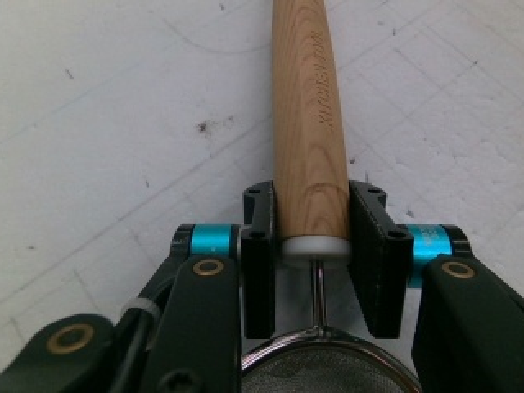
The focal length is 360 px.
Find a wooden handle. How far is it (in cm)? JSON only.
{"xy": [311, 180], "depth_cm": 8.7}
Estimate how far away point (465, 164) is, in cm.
12.2
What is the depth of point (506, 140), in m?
0.126
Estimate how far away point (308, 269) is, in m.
0.095
